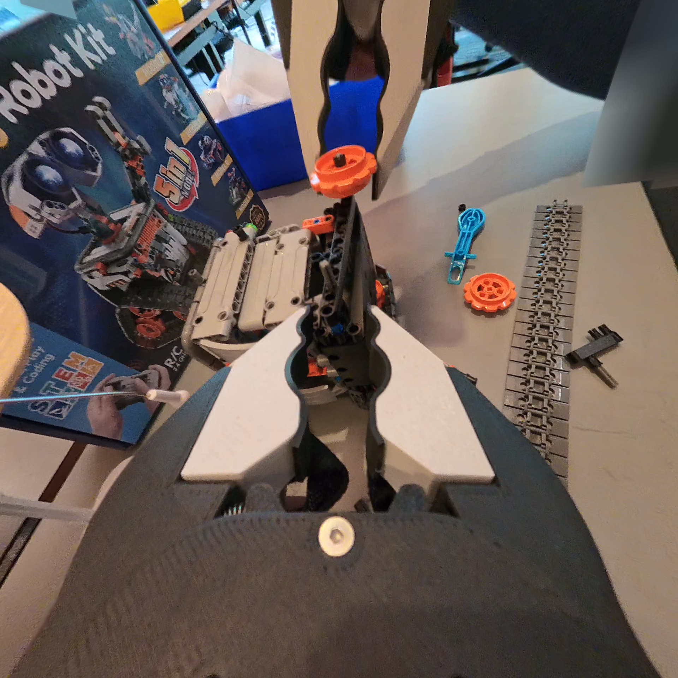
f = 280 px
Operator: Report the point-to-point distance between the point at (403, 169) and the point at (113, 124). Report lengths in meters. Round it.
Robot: 0.31
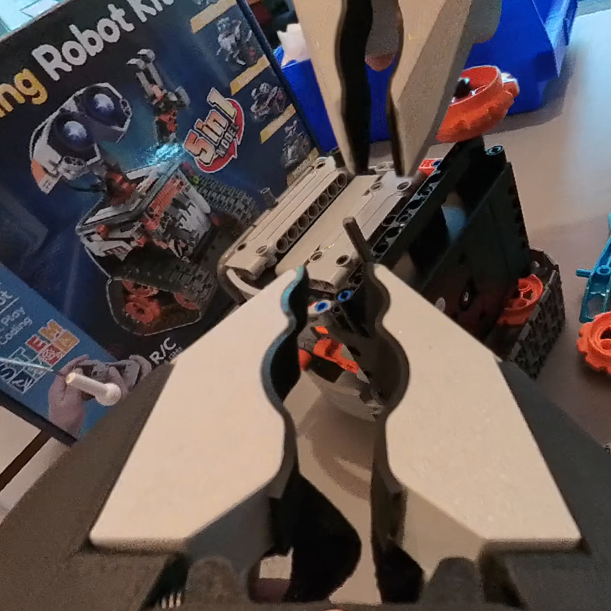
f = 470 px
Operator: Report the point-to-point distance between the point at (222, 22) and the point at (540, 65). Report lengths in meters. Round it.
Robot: 0.25
